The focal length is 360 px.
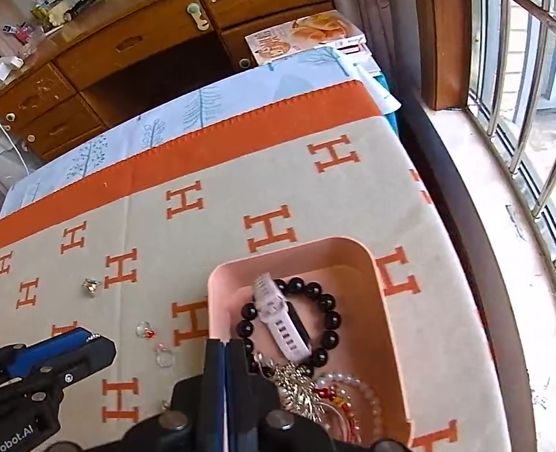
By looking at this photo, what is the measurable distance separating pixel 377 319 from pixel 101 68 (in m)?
1.062

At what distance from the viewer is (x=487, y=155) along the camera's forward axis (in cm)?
73.9

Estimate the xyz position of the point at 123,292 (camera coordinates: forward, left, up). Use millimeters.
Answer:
(348, 163, -70)

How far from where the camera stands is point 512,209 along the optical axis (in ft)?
2.135

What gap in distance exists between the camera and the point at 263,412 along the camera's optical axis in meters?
0.078

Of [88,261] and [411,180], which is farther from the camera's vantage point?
[88,261]

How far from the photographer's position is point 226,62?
100.7 centimetres

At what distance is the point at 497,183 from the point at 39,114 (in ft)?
4.500

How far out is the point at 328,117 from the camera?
15.90 inches

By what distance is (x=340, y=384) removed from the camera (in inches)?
9.49

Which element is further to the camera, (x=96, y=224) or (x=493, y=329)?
(x=493, y=329)

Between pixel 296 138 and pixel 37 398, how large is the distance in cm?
35.7

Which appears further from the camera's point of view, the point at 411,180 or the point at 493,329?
the point at 493,329

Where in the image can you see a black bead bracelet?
(329, 315)

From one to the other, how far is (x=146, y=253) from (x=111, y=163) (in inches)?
7.97

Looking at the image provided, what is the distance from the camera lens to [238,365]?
0.096m

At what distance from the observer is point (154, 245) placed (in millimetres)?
371

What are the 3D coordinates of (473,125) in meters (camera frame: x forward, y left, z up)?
(0.797, -0.514, 0.266)
